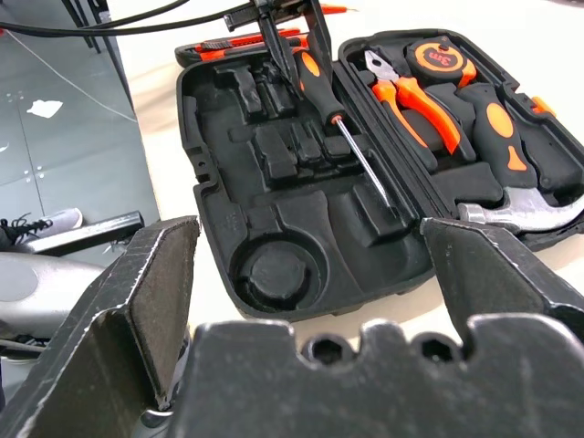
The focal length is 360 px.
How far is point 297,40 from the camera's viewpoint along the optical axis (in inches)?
12.69

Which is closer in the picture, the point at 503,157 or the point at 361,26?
the point at 503,157

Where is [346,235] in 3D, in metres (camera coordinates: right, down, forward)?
(0.040, 0.012, 0.249)

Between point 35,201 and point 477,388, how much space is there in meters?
1.338

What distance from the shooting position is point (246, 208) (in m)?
0.260

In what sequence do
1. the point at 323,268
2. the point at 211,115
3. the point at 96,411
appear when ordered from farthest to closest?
the point at 211,115
the point at 323,268
the point at 96,411

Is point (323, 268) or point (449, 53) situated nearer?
point (323, 268)

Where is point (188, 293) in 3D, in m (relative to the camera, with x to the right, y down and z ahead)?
(-0.025, 0.018, 0.089)

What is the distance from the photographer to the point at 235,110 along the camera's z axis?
320mm

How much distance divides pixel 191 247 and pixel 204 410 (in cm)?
5.9

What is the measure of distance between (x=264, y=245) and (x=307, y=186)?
0.065 m

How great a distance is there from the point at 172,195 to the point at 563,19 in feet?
1.560

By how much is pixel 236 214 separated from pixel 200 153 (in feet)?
0.191

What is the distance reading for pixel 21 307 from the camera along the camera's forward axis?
13.93 inches

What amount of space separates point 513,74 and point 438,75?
0.088m

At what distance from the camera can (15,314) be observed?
1.139 ft

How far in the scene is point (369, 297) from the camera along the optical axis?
203 mm

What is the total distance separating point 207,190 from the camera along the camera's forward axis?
244 mm

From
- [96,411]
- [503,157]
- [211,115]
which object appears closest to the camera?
[96,411]

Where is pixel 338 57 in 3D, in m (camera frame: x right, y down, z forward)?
(0.046, -0.147, 0.329)

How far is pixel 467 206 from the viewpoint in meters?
0.245

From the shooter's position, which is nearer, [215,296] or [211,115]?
[215,296]

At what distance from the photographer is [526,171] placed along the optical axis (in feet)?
0.858
